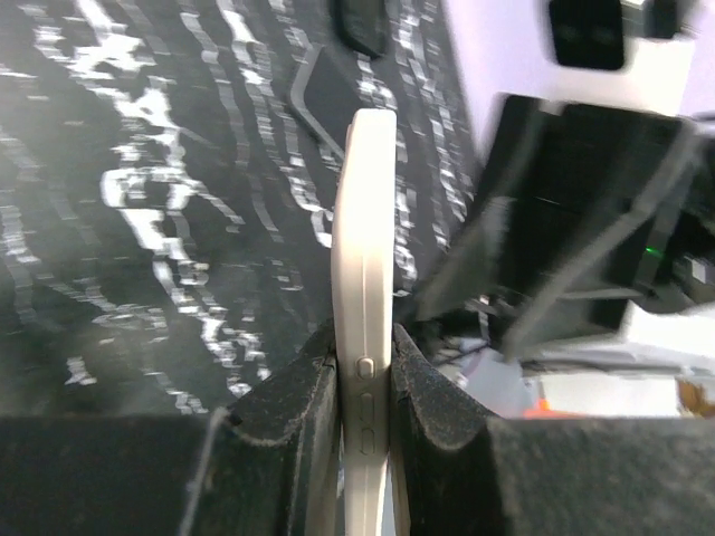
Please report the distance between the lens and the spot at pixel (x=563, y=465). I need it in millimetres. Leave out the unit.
31

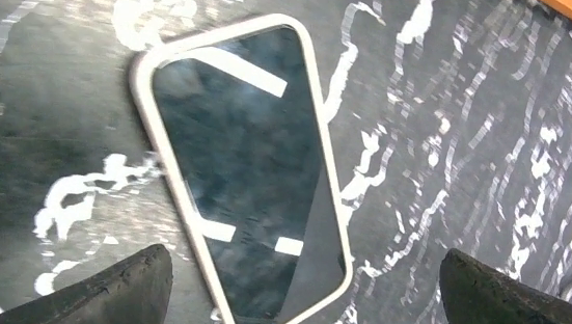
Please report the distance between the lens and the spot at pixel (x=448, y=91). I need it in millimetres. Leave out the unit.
274

